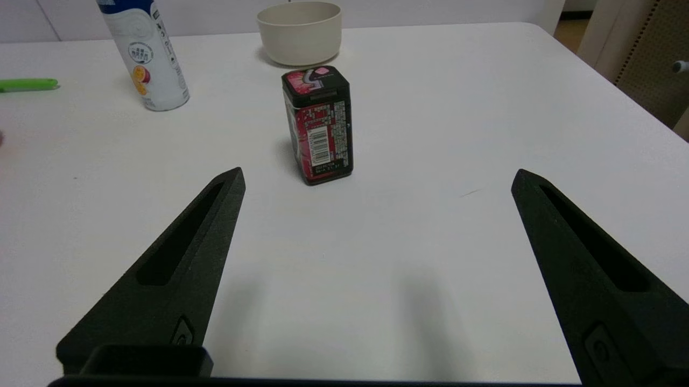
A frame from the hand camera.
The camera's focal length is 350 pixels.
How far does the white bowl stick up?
Approximately 6.2 cm.

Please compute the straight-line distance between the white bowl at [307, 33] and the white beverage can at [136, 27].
Approximately 18.5 cm.

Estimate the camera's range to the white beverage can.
Approximately 33.3 cm.

